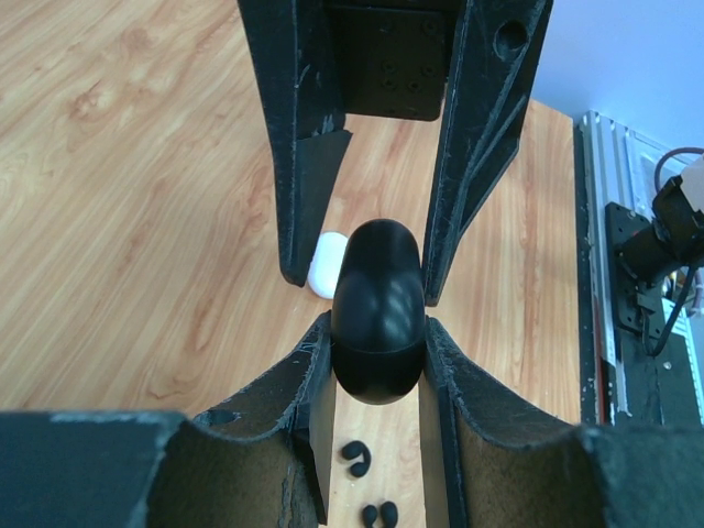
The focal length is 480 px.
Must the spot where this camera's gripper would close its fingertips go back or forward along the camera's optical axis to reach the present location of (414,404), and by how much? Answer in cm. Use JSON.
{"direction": "forward", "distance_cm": 26.0}

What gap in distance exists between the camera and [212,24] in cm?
58.6

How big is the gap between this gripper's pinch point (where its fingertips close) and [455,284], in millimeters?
356

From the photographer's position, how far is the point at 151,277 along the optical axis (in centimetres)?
40.2

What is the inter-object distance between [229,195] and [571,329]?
38.7cm

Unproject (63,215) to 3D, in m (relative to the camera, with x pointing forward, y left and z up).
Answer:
(0.408, 0.238, 0.040)

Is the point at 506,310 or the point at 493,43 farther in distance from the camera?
the point at 506,310

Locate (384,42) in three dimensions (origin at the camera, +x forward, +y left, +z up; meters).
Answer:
(0.162, -0.011, 0.075)

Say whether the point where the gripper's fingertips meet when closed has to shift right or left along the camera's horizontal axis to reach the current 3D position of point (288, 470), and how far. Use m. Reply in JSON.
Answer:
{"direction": "left", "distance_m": 0.017}

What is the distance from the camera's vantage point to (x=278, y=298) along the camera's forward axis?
425 mm

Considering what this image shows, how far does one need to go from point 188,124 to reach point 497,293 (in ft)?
1.201

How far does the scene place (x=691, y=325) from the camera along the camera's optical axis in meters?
0.566

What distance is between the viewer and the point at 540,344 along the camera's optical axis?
484mm

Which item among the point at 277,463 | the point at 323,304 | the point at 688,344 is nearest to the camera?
the point at 277,463

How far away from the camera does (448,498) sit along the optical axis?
0.075 metres

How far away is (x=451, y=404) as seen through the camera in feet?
0.263

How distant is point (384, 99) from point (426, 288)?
81 millimetres

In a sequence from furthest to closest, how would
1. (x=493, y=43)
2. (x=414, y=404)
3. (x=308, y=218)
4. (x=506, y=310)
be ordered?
(x=506, y=310) → (x=414, y=404) → (x=308, y=218) → (x=493, y=43)

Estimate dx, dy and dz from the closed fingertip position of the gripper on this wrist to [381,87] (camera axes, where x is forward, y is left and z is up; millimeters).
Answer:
(30, -2, 85)

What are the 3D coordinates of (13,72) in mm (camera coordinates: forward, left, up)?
(467, 317, 180)

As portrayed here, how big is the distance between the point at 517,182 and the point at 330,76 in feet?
1.639

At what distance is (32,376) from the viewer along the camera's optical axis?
1.119 ft

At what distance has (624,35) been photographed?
26.02 inches

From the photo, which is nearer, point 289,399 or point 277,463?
point 277,463

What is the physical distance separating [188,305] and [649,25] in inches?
27.98

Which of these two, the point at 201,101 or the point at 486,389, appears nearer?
the point at 486,389

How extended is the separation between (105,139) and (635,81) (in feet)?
2.420
